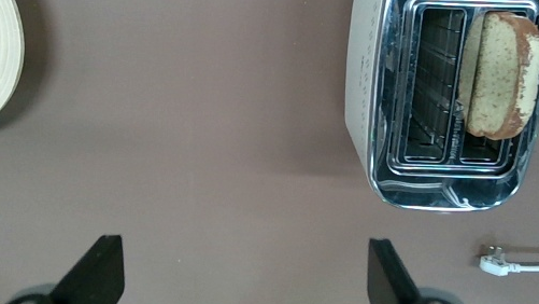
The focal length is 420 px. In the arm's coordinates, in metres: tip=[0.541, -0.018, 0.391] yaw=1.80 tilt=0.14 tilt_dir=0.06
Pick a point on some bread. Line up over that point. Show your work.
Bread: pixel (499, 74)
Where the gripper would land: (273, 64)
Gap right in the picture ≈ 0.186 m
Gap up in the picture ≈ 0.030 m (as if seen from straight overhead; perspective puts the point's pixel below the landing spot)
Picture right, in the arm's axes = (cos(yaw), sin(yaw)) = (cos(1.80), sin(1.80)) = (-0.227, 0.974)
Picture up, in the arm's axes = (-sin(yaw), cos(yaw)) = (-0.974, -0.227)
Move = gap right * picture right + gap up * picture up = 0.186 * (-0.227, 0.974) + 0.030 * (-0.974, -0.227) = (-0.071, 0.174) m
New position = tip + move = (0.541, -0.018) + (-0.071, 0.174) = (0.470, 0.156) m
Length of the move = sqrt((-0.071)^2 + 0.174^2) = 0.188 m
Lined up before moving (within 0.02 m)? 0.188 >= 0.02, so no
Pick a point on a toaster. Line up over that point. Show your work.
Toaster: pixel (435, 83)
Where the gripper would land: (273, 64)
Gap right in the picture ≈ 0.163 m
Gap up in the picture ≈ 0.005 m (as if seen from straight overhead; perspective puts the point's pixel below the landing spot)
Picture right, in the arm's axes = (cos(yaw), sin(yaw)) = (cos(1.80), sin(1.80)) = (-0.227, 0.974)
Picture up, in the arm's axes = (-sin(yaw), cos(yaw)) = (-0.974, -0.227)
Move = gap right * picture right + gap up * picture up = 0.163 * (-0.227, 0.974) + 0.005 * (-0.974, -0.227) = (-0.042, 0.158) m
New position = tip + move = (0.541, -0.018) + (-0.042, 0.158) = (0.499, 0.140) m
Length of the move = sqrt((-0.042)^2 + 0.158^2) = 0.163 m
Lined up before moving (within 0.02 m)? 0.163 >= 0.02, so no
